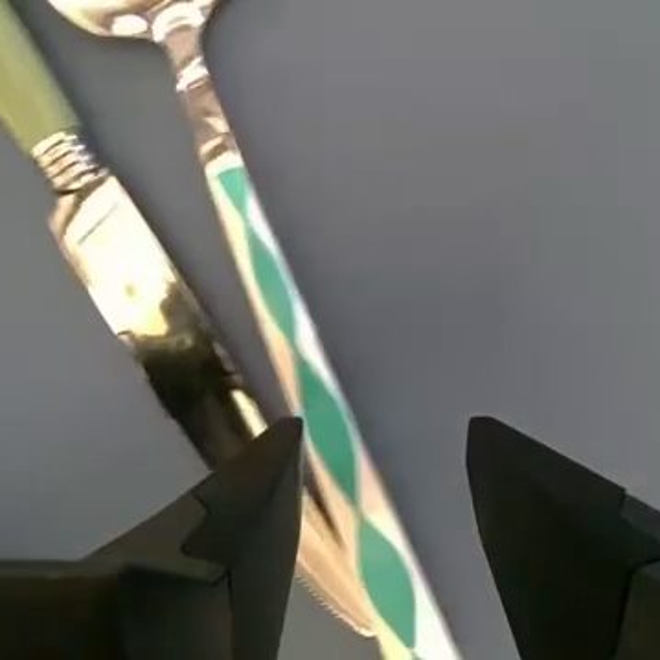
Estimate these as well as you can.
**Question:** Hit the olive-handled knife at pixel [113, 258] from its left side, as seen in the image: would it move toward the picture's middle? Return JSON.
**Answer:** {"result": "yes"}

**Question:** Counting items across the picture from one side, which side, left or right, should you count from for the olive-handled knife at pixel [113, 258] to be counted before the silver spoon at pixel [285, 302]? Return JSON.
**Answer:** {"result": "left"}

